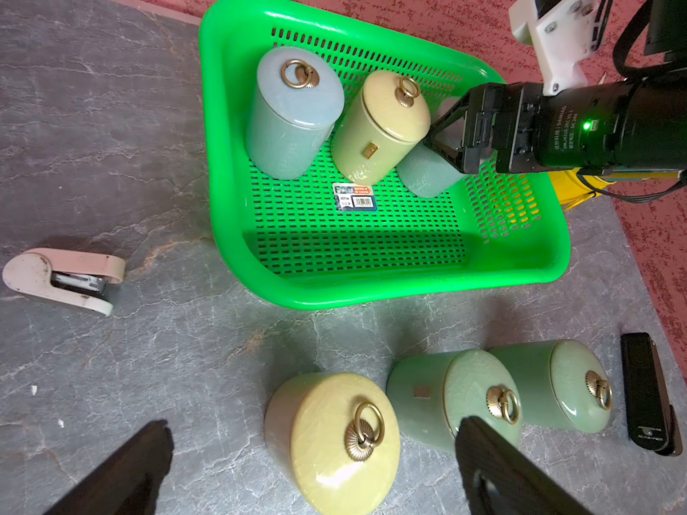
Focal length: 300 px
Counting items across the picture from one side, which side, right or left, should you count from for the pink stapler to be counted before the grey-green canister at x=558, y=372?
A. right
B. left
B.
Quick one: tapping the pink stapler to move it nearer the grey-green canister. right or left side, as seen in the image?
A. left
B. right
A.
